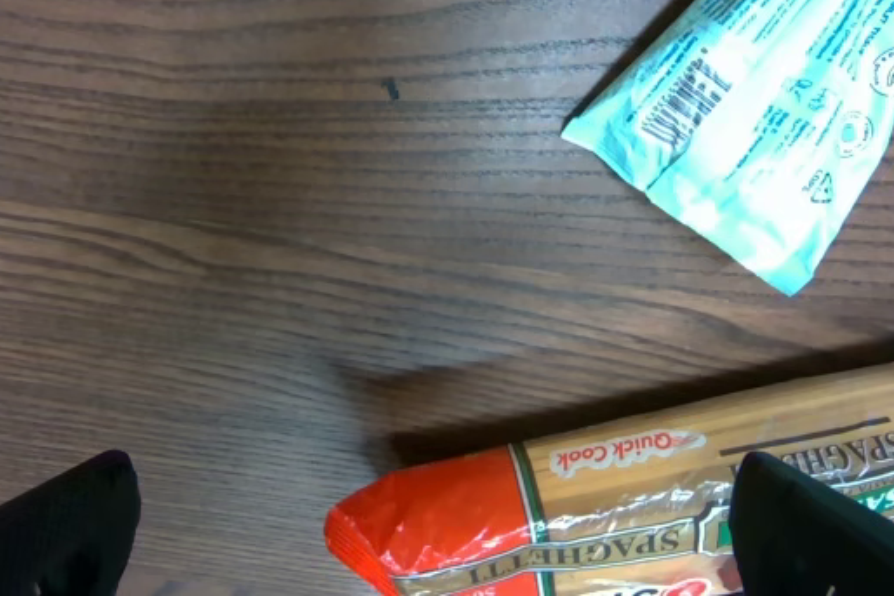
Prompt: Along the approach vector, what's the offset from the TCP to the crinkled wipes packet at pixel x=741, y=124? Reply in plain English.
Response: Only counting the approach direction, the crinkled wipes packet at pixel x=741, y=124 is forward of the fingertip plane by 0.092 m.

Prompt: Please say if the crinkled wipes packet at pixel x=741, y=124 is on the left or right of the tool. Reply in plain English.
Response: With the gripper as reference, the crinkled wipes packet at pixel x=741, y=124 sits to the right.

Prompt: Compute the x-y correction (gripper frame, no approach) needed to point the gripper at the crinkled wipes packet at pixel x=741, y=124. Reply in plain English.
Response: Aligning the claw with the crinkled wipes packet at pixel x=741, y=124 in gripper coordinates takes 0.090 m right and 0.043 m up.

